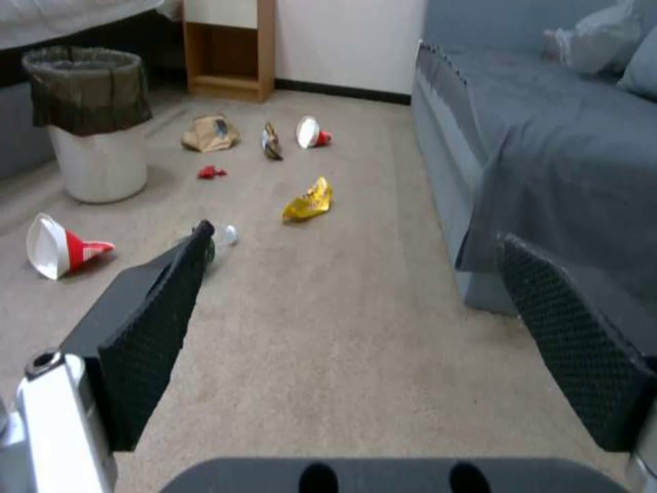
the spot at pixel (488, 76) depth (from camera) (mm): 860
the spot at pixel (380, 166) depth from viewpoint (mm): 1258
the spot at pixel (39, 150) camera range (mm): 1024
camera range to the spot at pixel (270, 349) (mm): 580
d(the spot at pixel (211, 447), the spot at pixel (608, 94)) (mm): 1038
